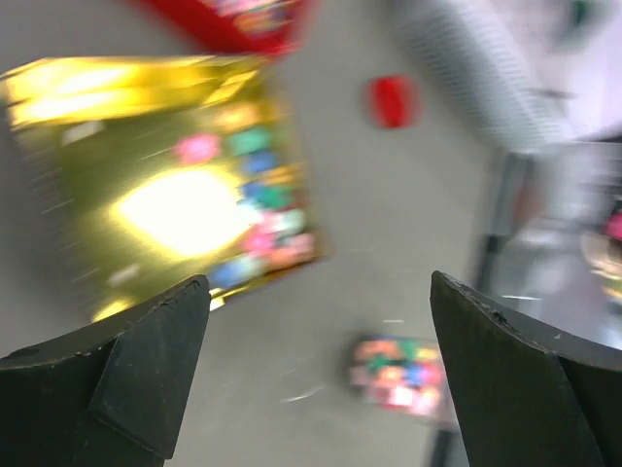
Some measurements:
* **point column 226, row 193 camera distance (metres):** 0.313
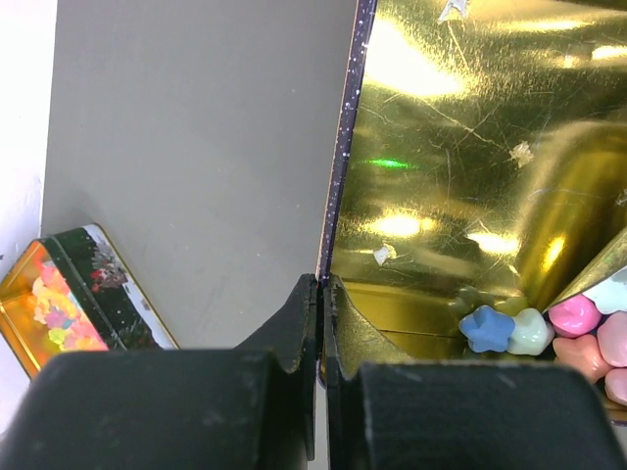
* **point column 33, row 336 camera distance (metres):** 0.432
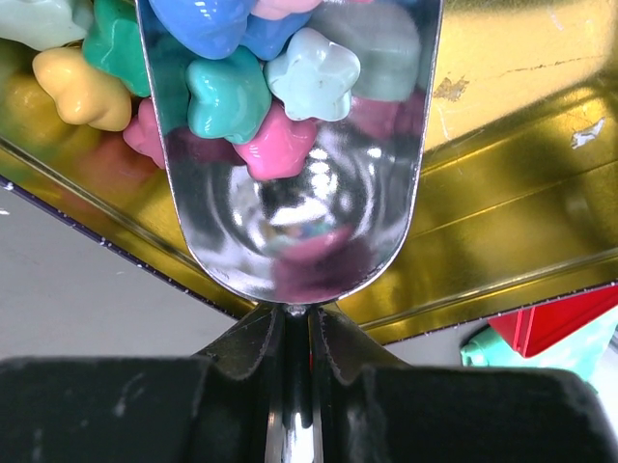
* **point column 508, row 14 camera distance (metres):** 0.148
